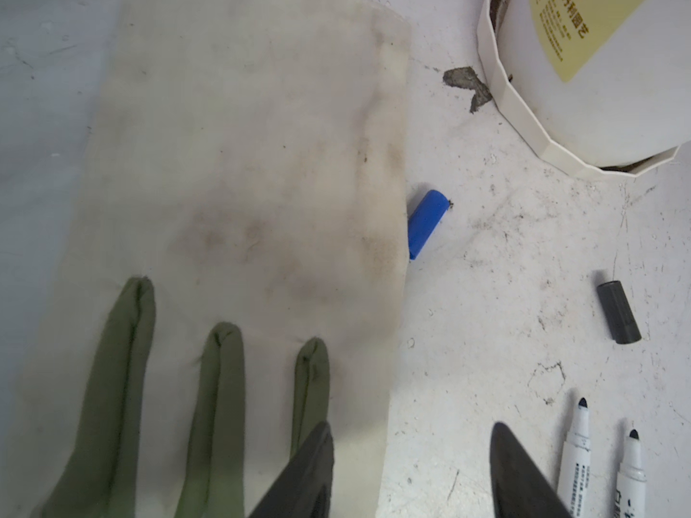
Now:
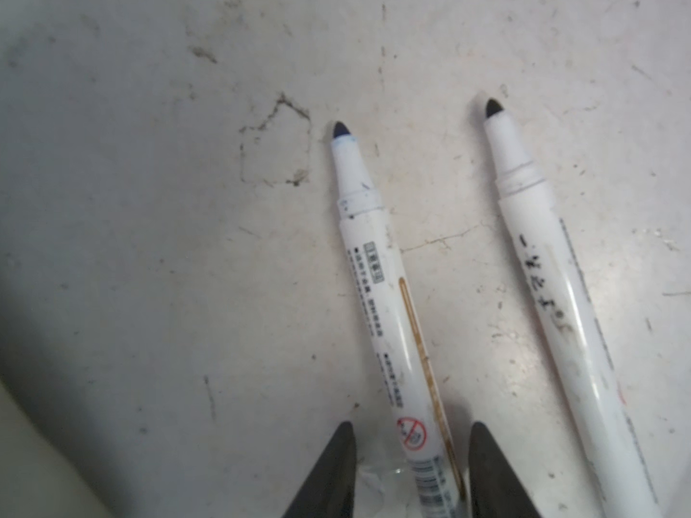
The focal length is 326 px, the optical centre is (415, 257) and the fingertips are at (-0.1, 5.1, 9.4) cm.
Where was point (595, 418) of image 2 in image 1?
out of view
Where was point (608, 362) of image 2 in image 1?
out of view
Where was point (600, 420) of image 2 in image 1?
out of view
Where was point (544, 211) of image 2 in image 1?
[643, 497]
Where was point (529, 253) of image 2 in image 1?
[629, 510]
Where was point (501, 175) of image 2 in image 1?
[627, 465]
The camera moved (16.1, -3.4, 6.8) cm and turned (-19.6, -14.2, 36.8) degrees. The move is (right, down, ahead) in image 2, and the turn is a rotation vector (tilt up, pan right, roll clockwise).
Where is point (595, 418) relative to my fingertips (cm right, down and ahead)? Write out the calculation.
In image 1: out of view, so can't triangulate
Estimated depth ≈ 9.0 cm
Right of the camera ≈ 5.0 cm
Down from the camera ≈ 4.2 cm
Offset = (right, down, depth) − fingertips = (5.0, 4.2, 9.0) − (-0.1, 5.1, 9.4) = (5.1, -0.9, -0.4) cm
If I closed now, would that point be between the fingertips? no
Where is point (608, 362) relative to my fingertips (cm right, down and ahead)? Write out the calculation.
In image 1: out of view, so can't triangulate
Estimated depth ≈ 8.9 cm
Right of the camera ≈ 5.3 cm
Down from the camera ≈ 2.7 cm
Offset = (right, down, depth) − fingertips = (5.3, 2.7, 8.9) − (-0.1, 5.1, 9.4) = (5.4, -2.4, -0.5) cm
If I closed now, would that point be between the fingertips? no
